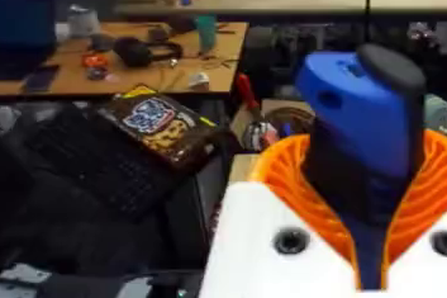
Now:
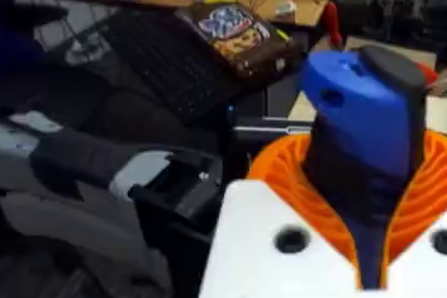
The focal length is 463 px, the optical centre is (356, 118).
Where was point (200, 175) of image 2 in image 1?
[179, 292]
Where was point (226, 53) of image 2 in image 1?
[157, 148]
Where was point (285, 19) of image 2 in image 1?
[199, 90]
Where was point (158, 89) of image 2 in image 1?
[98, 192]
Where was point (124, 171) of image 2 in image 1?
out of view
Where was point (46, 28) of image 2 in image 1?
out of view
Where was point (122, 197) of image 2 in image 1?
out of view
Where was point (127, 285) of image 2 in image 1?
out of view
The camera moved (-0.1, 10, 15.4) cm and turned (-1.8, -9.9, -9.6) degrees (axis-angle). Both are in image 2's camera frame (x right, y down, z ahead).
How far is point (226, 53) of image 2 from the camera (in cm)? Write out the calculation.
In image 1: (157, 148)
Lens distortion: small
With the camera's turn undone = (157, 148) rotated by (1.8, 9.9, 9.6) degrees = (245, 107)
Shift in y = 107 - 53 = 54 px
Pixels from centre = 107 - 118 = -11 px
Depth = (focal length * move down - pixels from centre * move ahead) / shift = (463 * 10 - (-11) * 15.4) / 54 = (4630 - (-169.4)) / 54 = 4799.4 / 54 = 88.9 cm
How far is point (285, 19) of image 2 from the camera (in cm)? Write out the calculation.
In image 1: (199, 90)
Lens distortion: small
With the camera's turn undone = (199, 90) rotated by (1.8, 9.9, 9.6) degrees = (291, 59)
Shift in y = 59 - 19 = 40 px
Pixels from centre = 59 - 118 = -59 px
Depth = (focal length * move down - pixels from centre * move ahead) / shift = (463 * 10 - (-59) * 15.4) / 40 = (4630 - (-908.6)) / 40 = 5538.6 / 40 = 138.5 cm
